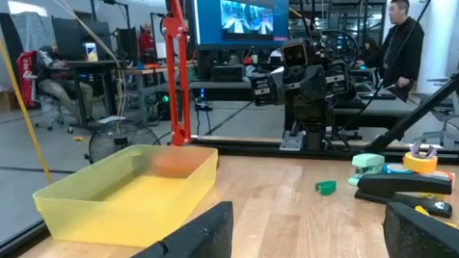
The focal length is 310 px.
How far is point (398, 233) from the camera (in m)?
0.093
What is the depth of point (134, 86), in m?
4.270
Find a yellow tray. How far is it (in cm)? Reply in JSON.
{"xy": [113, 205], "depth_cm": 39.2}
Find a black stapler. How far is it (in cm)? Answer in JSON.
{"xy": [381, 187], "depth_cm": 53.8}
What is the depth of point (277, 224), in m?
0.472
